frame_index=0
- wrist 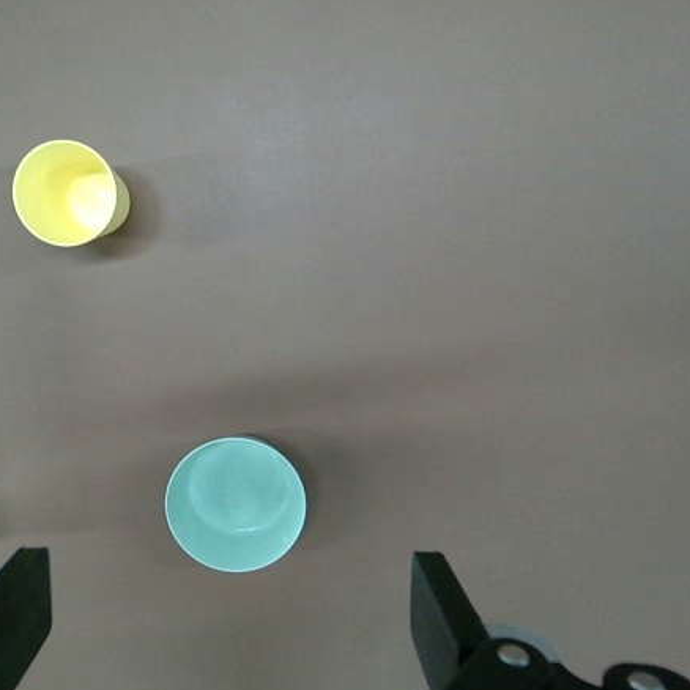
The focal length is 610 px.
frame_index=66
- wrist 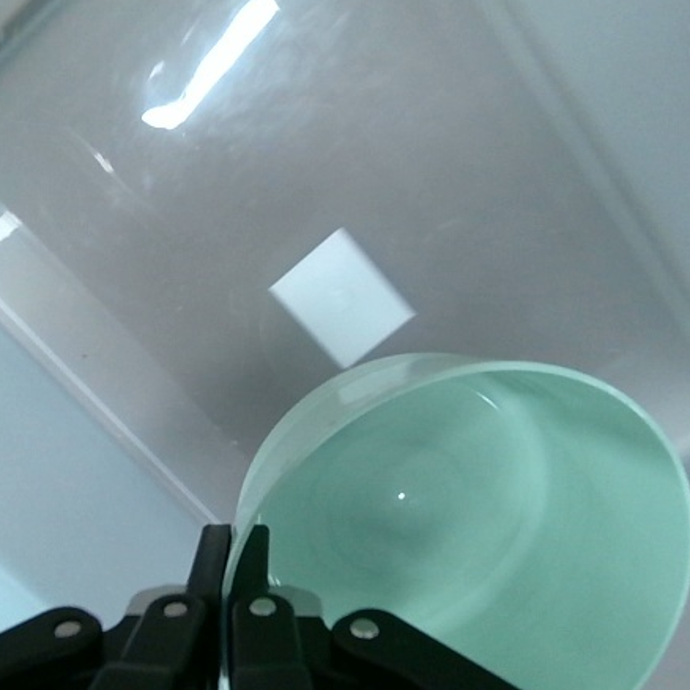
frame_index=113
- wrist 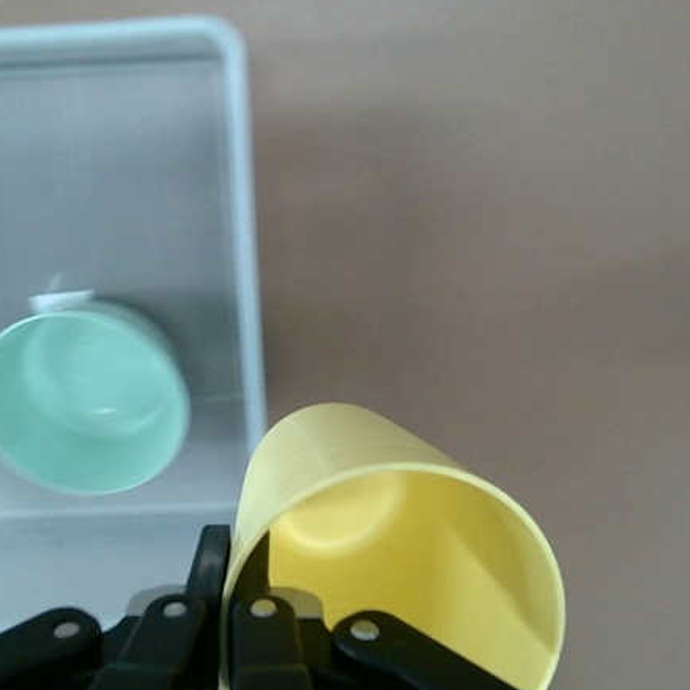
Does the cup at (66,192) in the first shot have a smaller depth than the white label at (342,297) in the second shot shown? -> no
